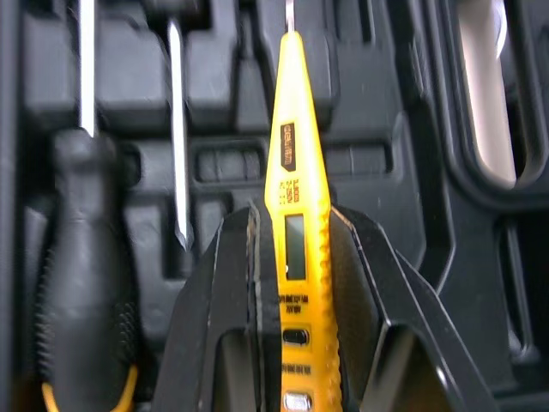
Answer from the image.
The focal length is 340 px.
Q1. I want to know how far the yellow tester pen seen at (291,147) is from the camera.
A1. 100mm

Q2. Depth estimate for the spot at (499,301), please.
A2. 116mm

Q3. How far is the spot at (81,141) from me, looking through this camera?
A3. 100mm

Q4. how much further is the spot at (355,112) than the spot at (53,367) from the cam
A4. 37mm

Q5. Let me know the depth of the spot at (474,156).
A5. 108mm

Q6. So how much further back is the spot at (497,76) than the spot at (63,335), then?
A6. 39mm

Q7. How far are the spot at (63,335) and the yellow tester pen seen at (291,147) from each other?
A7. 82mm

